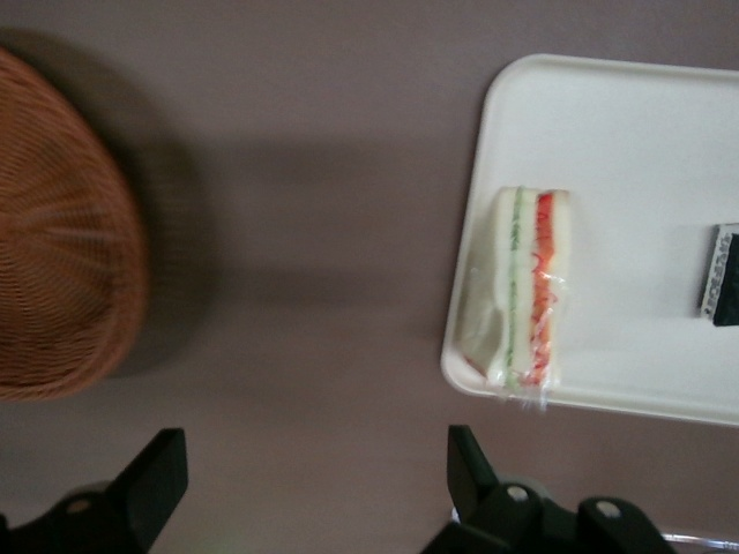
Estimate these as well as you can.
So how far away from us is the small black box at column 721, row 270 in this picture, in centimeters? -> 32.4
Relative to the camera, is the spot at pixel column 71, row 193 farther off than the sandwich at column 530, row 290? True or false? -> True.
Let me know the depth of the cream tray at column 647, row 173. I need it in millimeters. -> 317
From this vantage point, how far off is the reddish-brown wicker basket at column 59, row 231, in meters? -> 0.359
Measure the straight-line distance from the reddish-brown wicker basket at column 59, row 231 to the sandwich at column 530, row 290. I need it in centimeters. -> 36.5
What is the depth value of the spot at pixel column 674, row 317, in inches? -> 14.0
